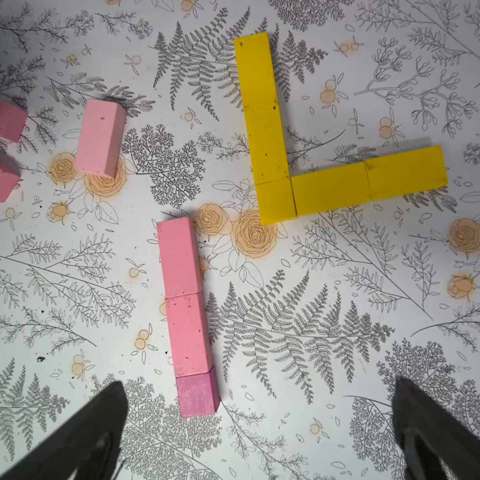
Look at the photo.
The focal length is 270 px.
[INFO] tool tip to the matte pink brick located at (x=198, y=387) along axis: 0.082 meters
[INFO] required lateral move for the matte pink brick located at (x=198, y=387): Left
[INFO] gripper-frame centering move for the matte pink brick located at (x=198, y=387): 0.048 meters to the left, 0.107 meters down
